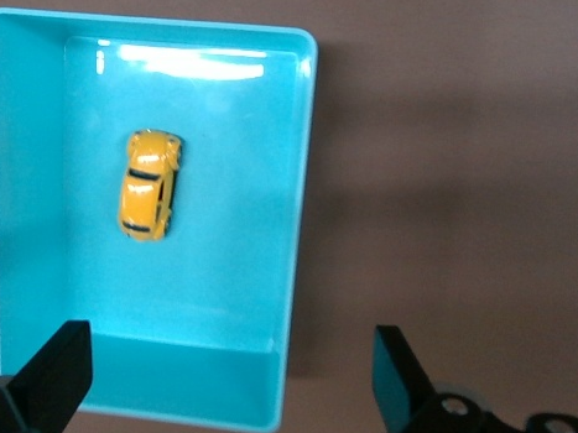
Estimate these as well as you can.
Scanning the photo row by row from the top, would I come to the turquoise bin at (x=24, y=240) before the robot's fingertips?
Yes.
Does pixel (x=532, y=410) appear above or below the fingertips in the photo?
In the photo, pixel (x=532, y=410) is below the fingertips.
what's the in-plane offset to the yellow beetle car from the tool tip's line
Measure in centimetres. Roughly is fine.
Go 9 cm to the left and 3 cm up.
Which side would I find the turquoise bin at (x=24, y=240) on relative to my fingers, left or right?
That's left.
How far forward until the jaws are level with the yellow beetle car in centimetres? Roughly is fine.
27 cm in the pointing direction.
